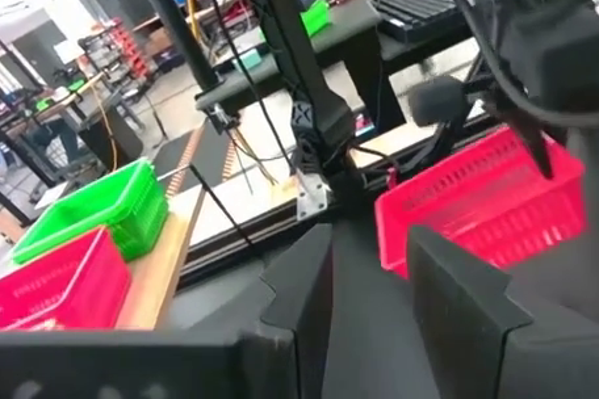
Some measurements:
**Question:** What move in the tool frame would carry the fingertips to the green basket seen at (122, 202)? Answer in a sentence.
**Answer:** Shift 23.3 centimetres to the left, 13.2 centimetres down and 31.1 centimetres forward.

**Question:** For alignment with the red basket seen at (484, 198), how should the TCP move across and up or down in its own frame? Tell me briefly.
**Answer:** Shift 14.5 centimetres to the right and 12.3 centimetres down.

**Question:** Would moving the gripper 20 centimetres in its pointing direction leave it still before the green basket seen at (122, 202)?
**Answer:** yes

